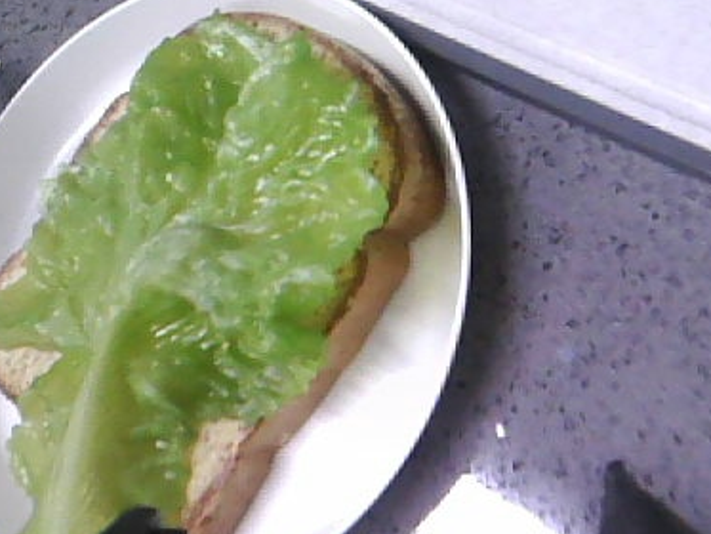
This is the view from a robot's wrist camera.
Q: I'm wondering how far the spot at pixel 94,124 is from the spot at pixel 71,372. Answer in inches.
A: 3.9 in
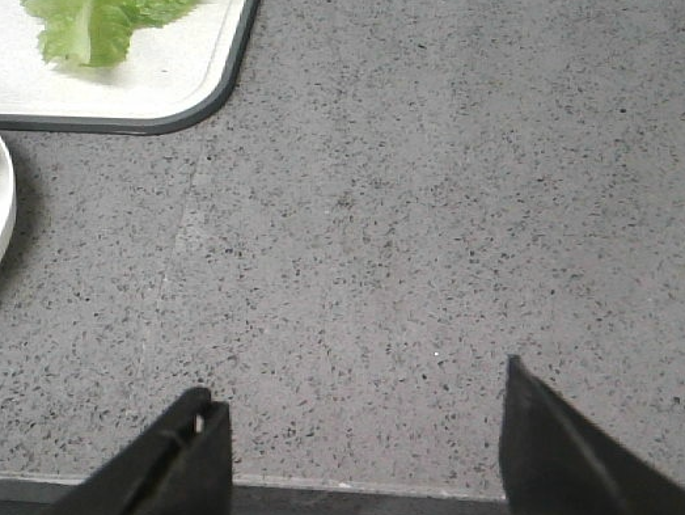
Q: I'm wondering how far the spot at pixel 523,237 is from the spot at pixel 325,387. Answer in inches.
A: 4.8 in
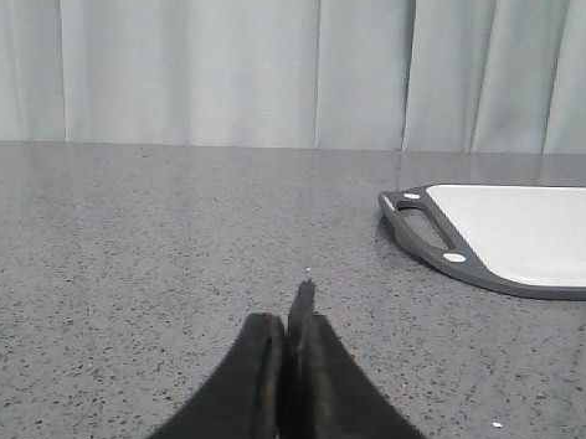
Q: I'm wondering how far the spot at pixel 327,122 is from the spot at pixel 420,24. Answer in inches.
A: 6.4 in
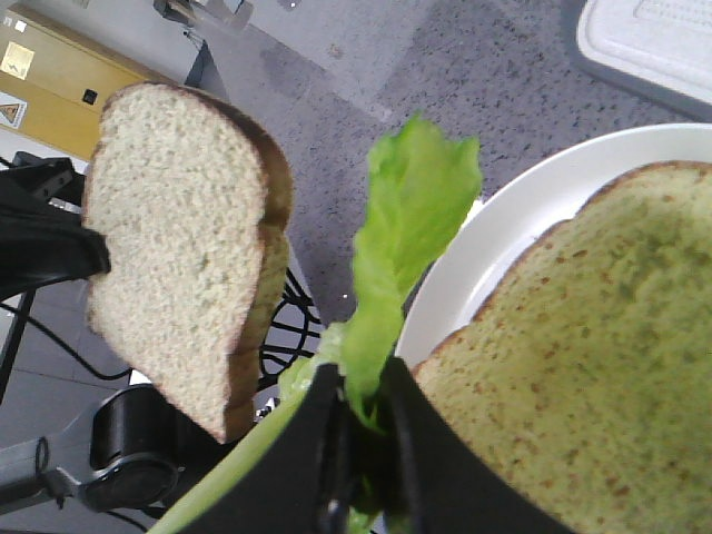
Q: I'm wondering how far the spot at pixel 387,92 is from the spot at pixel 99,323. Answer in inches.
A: 9.6 in
